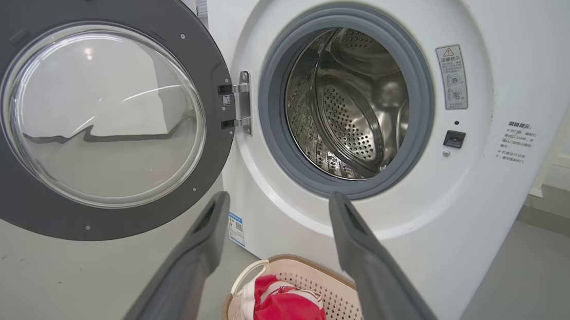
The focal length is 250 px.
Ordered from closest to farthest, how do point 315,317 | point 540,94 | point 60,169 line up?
point 540,94, point 60,169, point 315,317

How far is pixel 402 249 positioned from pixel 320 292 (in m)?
0.24

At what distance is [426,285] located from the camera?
0.43 meters

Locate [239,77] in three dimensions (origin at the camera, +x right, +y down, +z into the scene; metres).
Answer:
(-0.106, -0.188, 0.584)

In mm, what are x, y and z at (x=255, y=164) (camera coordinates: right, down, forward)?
(-78, 11, 639)

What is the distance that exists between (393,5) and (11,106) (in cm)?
55.9

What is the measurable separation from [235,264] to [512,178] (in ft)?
2.25

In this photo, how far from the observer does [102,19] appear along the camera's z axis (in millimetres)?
376

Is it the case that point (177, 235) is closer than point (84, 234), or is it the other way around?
point (84, 234)

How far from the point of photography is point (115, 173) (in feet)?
1.44

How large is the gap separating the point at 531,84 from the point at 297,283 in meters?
0.56

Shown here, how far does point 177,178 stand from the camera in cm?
52.0

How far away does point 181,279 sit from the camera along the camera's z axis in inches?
2.53

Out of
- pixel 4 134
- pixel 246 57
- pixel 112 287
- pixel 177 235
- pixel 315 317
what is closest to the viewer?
pixel 4 134

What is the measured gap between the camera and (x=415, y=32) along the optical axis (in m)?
0.36

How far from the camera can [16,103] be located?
13.02 inches

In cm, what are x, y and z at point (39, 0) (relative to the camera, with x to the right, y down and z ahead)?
(-33.6, -22.1, 32.4)

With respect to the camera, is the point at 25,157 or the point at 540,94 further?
the point at 25,157

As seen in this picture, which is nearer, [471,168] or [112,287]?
[471,168]

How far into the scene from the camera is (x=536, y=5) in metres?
0.27

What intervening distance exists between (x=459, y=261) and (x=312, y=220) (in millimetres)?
279

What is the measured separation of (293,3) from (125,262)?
84.1 centimetres

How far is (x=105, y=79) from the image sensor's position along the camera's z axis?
0.39 metres
